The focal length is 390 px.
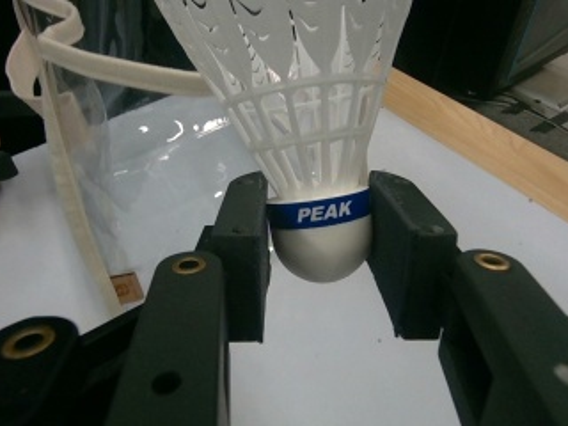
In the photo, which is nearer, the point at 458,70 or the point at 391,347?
the point at 391,347

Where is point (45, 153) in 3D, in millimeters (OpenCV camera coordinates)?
(-288, -72, 468)

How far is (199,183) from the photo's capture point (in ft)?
1.355

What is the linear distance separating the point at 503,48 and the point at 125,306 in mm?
1620

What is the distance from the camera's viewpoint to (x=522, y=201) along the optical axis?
0.356 meters

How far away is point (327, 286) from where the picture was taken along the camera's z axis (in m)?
0.318

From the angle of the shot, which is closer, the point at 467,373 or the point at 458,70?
the point at 467,373

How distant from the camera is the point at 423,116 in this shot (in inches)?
19.26

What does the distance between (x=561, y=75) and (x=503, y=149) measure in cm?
174.3

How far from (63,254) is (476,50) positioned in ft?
5.338

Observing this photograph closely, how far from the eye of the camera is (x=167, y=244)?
0.361m

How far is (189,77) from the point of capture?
6.02 inches

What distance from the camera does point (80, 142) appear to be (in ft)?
0.724

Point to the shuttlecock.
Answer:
[309,134]

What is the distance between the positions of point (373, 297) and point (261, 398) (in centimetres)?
11.4

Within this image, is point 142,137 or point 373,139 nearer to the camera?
point 373,139

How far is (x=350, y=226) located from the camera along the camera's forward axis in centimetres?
9.5

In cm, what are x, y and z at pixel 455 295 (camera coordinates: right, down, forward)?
(3.3, 1.6, 7.3)
